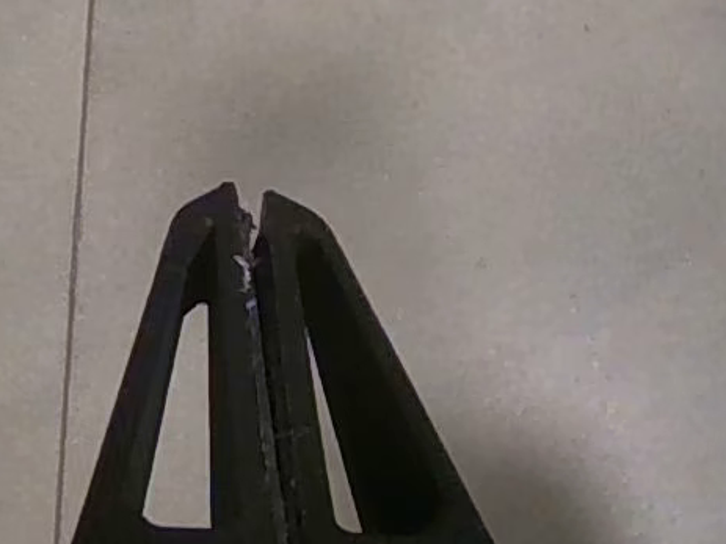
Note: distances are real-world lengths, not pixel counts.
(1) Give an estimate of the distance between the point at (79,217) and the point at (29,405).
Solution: 127mm
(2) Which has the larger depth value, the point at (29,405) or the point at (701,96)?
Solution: The point at (701,96)
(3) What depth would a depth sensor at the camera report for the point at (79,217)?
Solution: 654mm
